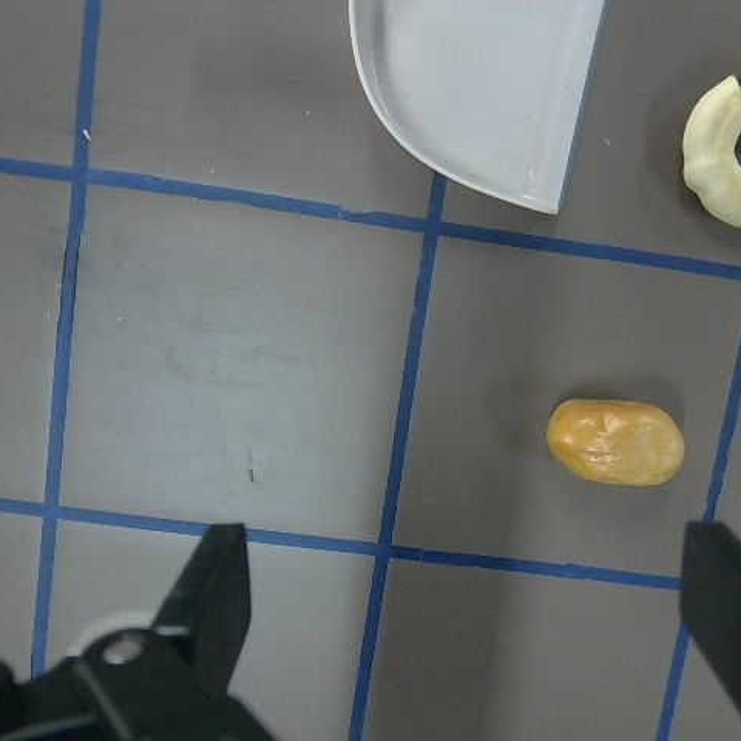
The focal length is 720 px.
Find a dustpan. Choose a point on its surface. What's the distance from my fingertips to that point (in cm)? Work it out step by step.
Where the fingertips would meet: pixel (464, 542), depth ≈ 15.9 cm
Dustpan: pixel (473, 84), depth ≈ 48.2 cm
Ahead = object depth - fingertip depth = 48.2 - 15.9 = 32.3 cm
Right of the fingertips ≈ 2.9 cm
Down from the fingertips ≈ -22.8 cm
Total distance = √(ahead² + right² + down²) = √(32.3² + 2.9² + (-22.8)²) = 39.6 cm
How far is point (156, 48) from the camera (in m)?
0.471
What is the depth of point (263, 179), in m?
0.487
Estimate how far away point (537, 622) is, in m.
0.542
